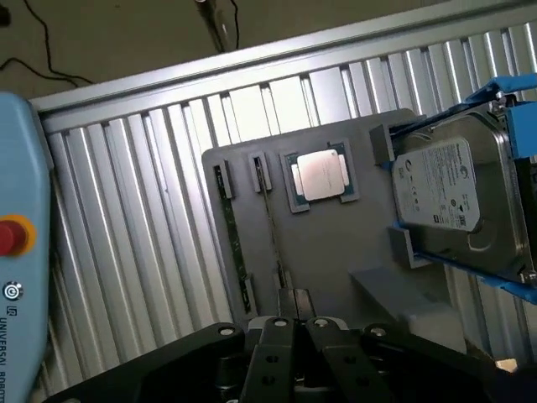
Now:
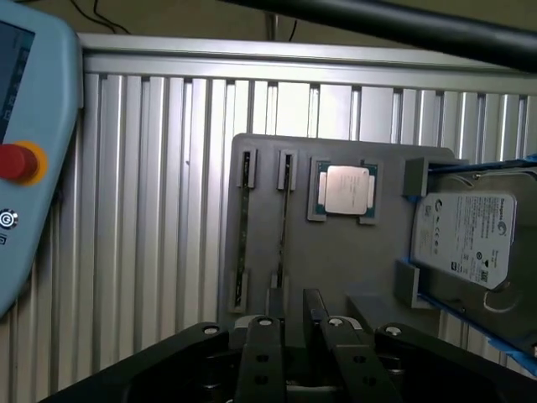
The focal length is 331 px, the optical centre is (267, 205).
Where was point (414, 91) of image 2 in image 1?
[360, 63]
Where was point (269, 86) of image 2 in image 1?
[222, 97]
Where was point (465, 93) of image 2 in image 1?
[408, 51]
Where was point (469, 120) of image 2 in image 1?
[419, 75]
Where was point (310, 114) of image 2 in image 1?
[268, 113]
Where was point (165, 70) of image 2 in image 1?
[121, 110]
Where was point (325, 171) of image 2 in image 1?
[295, 163]
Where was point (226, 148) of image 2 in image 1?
[199, 167]
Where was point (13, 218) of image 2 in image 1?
[18, 289]
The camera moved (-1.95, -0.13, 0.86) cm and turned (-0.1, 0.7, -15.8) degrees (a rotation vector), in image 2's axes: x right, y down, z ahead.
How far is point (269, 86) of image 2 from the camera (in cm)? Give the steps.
Same point in image 1: (222, 97)
Lens distortion: small
With the camera's turn undone = (222, 97) rotated by (0.1, -0.7, 15.8) degrees = (249, 87)
Shift in x = 249 - 269 = -20 px
Pixels from centre = 249 - 267 = -18 px
Depth = (focal length * move right - pixels from centre * move ahead) / shift = (331 * (-1.95) - (-18) * 0.86) / (-20) = (-645.45 - (-15.48)) / (-20) = -629.97 / (-20) = 31.5 cm
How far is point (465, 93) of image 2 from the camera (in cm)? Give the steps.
Same point in image 1: (408, 51)
Lens distortion: small
With the camera's turn undone = (408, 51) rotated by (0.1, -0.7, 15.8) degrees = (440, 95)
Shift in x = 440 - 465 = -25 px
Pixels from centre = 440 - 267 = 173 px
Depth = (focal length * move right - pixels from centre * move ahead) / shift = (331 * (-1.95) - 173 * 0.86) / (-25) = (-645.45 - 148.78) / (-25) = -794.23 / (-25) = 31.8 cm
